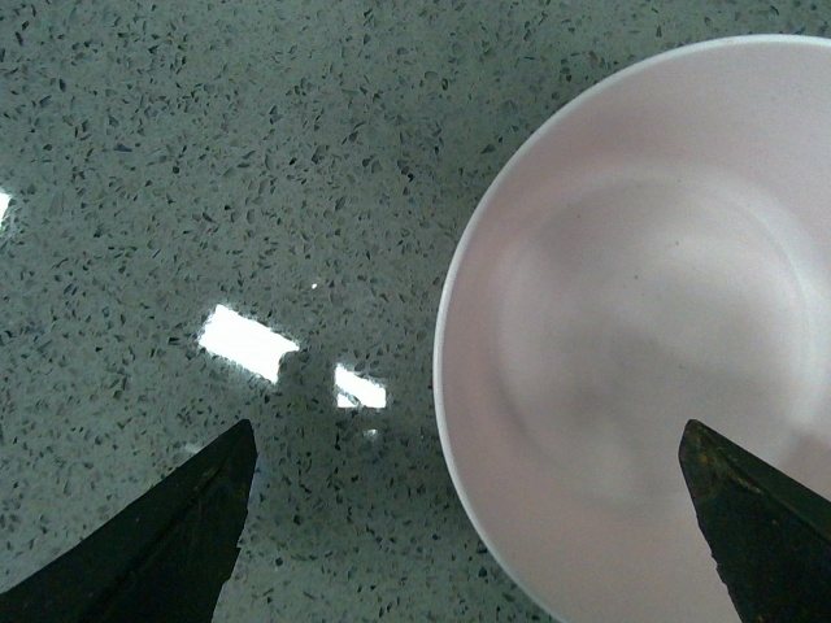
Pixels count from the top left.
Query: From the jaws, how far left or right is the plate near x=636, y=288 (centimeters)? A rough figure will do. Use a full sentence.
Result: Compared with the fingertips, the plate near x=636, y=288 sits off to the side by 5cm to the right.
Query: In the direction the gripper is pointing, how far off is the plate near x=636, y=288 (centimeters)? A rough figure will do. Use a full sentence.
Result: Along the gripper's pointing direction, the plate near x=636, y=288 lies ahead of the fingertips by 5cm.
